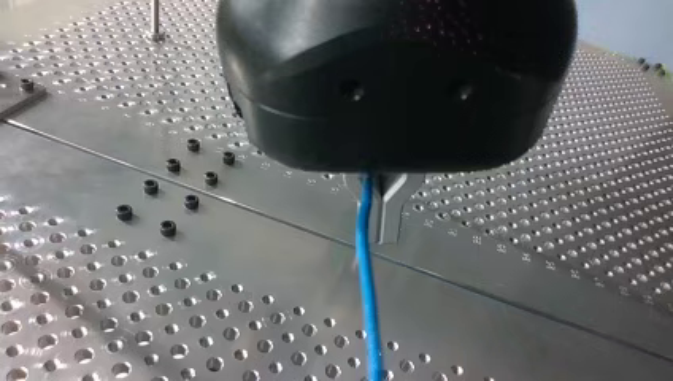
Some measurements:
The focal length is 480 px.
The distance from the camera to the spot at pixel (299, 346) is 27.2 centimetres.
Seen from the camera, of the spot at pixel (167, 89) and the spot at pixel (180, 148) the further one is the spot at pixel (167, 89).
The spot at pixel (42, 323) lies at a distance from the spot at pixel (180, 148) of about 17.1 centimetres.
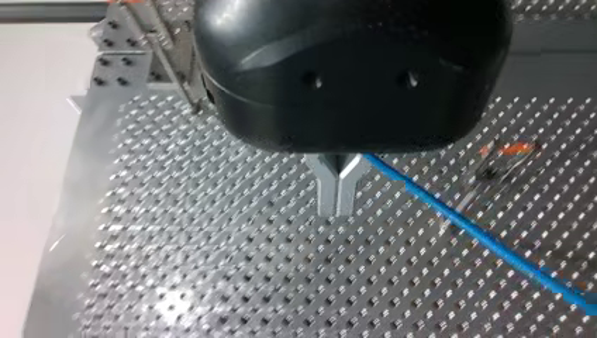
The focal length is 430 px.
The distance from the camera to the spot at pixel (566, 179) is 44.3 centimetres.
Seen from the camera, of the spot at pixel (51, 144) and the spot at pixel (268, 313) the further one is the spot at pixel (51, 144).
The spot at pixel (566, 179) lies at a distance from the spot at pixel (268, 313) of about 33.2 centimetres.
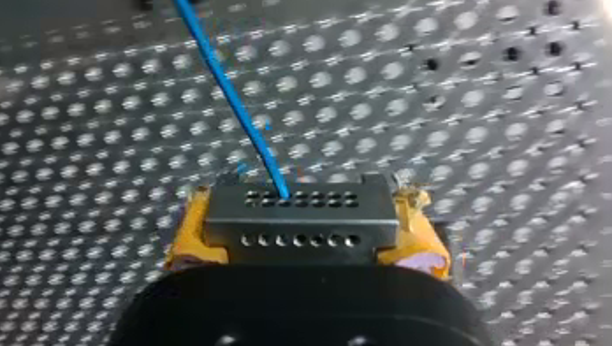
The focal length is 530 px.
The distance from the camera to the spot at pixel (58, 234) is 37.2 centimetres.
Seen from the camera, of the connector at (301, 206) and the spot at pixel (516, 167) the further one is the spot at pixel (516, 167).
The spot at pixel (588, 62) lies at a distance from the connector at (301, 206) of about 21.6 centimetres.
